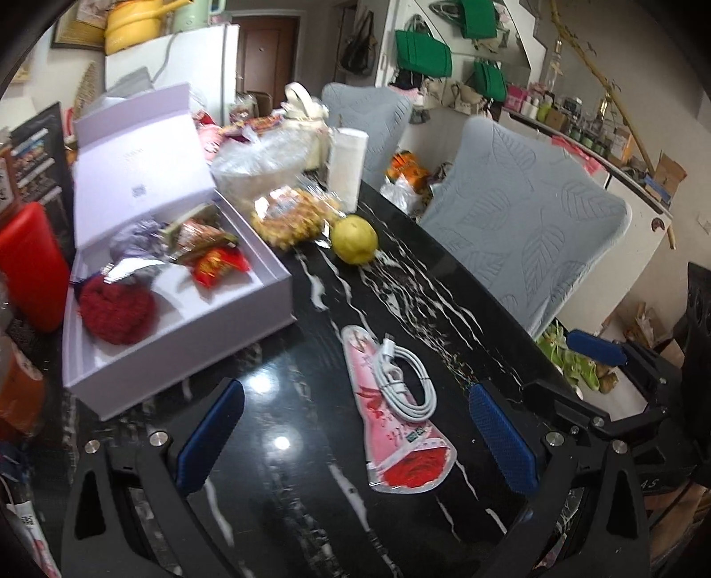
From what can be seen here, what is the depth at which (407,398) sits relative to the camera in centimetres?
21.2

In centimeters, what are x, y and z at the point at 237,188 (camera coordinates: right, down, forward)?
(-15.4, -14.9, 31.6)

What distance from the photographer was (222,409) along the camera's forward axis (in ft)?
0.289

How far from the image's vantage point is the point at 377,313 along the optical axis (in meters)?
0.281

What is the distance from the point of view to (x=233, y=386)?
0.326 ft

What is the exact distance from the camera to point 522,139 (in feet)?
1.516

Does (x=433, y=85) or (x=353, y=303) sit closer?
(x=353, y=303)

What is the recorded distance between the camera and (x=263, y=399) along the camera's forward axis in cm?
20.1

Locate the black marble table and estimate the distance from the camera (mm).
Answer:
[289, 444], 179 mm

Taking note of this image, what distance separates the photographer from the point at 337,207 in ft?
1.256

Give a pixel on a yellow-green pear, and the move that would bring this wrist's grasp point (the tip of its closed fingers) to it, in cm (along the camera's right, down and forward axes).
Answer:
(355, 240), offset (0.2, -10.1, 16.3)

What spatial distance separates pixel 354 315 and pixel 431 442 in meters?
0.144

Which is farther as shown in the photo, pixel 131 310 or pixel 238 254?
pixel 238 254

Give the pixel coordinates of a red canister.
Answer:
[26, 262]

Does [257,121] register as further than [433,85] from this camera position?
No

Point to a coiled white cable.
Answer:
(406, 384)

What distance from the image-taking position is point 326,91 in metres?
0.736

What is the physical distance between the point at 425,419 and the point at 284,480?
0.376ft

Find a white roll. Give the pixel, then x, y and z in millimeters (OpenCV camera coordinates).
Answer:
(347,166), at (-9, -197, 368)

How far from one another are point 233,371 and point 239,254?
0.431 ft

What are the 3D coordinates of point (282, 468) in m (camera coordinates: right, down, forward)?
(-0.051, 0.121, 0.165)

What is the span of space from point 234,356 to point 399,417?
150 millimetres

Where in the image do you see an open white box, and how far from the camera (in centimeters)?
(177,311), 24.2 centimeters
